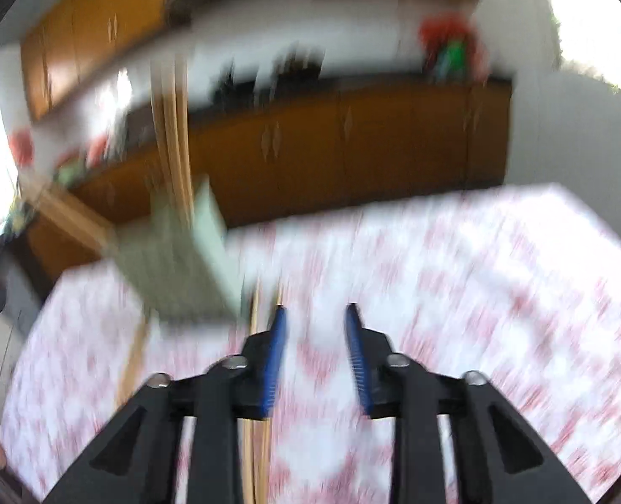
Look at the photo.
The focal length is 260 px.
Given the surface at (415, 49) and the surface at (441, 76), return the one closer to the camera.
The surface at (441, 76)

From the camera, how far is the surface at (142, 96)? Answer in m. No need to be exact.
1.5 m

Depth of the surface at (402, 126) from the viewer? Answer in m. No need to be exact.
1.3 m

